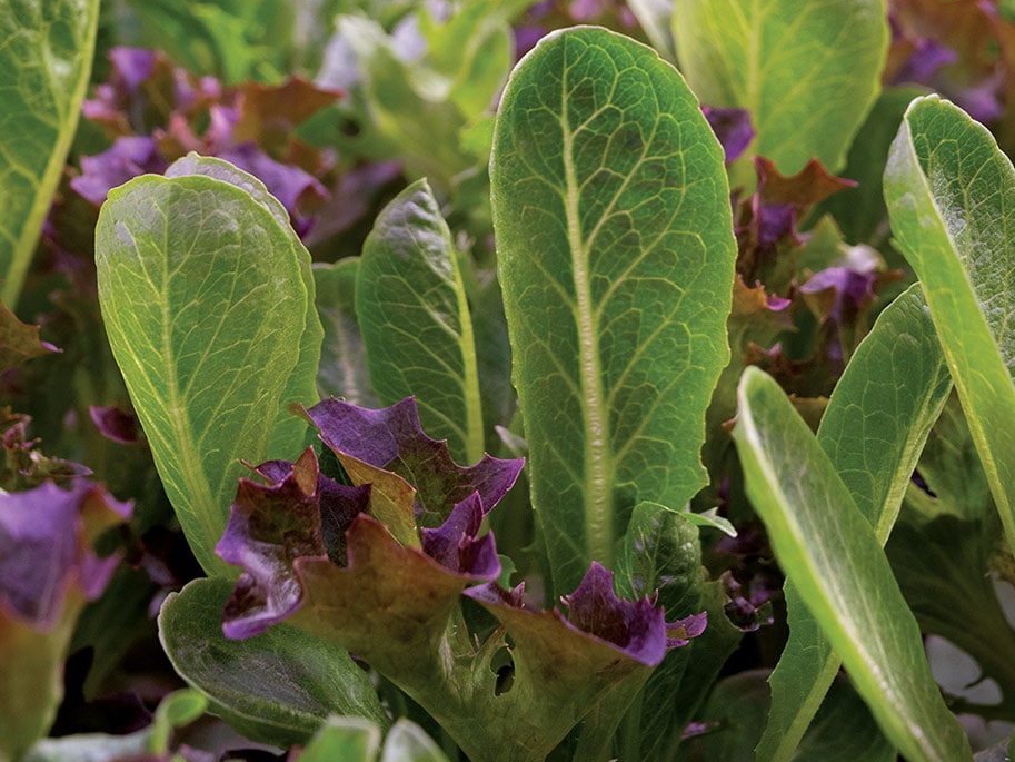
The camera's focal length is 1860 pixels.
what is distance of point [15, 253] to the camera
40.0cm

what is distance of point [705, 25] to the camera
44.7cm

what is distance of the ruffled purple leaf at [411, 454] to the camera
32.5cm

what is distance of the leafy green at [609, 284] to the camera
33.5cm

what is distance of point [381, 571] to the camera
29.1cm

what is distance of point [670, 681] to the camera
34.1cm

